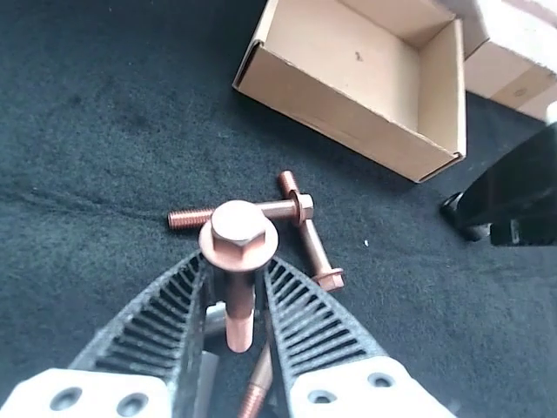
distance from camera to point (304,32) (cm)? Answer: 29.1 cm
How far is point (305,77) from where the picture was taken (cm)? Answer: 22.6 cm
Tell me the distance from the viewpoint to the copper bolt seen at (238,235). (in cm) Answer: 10.2 cm
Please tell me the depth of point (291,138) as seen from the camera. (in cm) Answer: 25.0 cm
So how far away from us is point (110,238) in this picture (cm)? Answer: 17.9 cm
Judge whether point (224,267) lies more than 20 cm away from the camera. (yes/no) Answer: no
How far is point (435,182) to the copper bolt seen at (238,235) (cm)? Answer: 22.9 cm
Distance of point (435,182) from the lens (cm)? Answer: 28.9 cm
